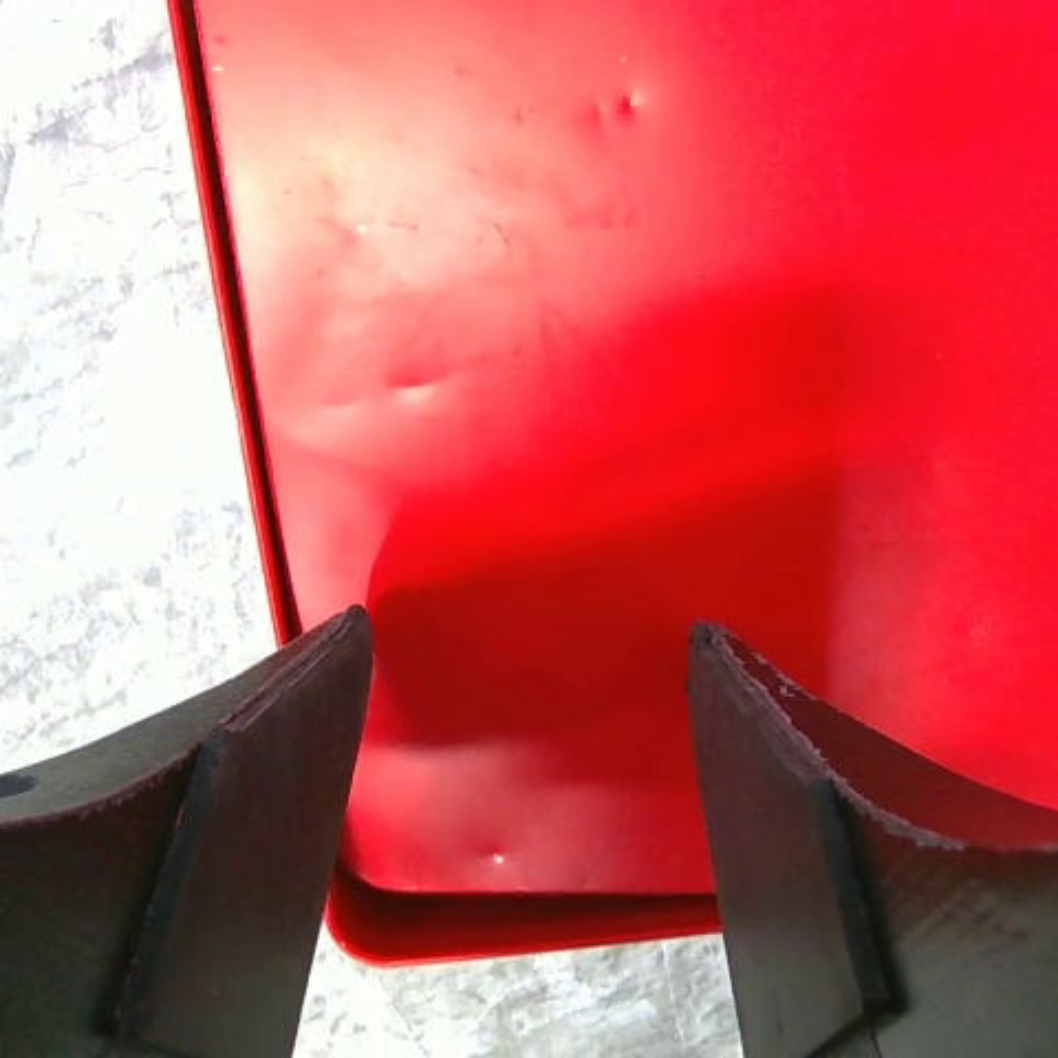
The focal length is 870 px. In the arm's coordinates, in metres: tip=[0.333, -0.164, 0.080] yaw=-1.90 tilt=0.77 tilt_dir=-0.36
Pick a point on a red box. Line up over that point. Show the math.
Red box: pixel (832, 329)
Going straight down, the gripper lands at: (528, 619)
Error right in the picture: about 0.056 m
Error up in the picture: about 0.055 m
Picture right, in the arm's axes = (cos(yaw), sin(yaw)) = (cos(-1.90), sin(-1.90)) = (-0.323, -0.946)
Picture up, in the arm's axes = (-sin(yaw), cos(yaw)) = (0.946, -0.323)
Move = error right * picture right + error up * picture up = 0.056 * (-0.323, -0.946) + 0.055 * (0.946, -0.323) = (0.034, -0.071) m
New position = tip + move = (0.333, -0.164) + (0.034, -0.071) = (0.367, -0.235) m
Length of the move = sqrt(0.034^2 + (-0.071)^2) = 0.079 m
Lined up before the move (within 0.02 m)? 0.079 >= 0.02, so no
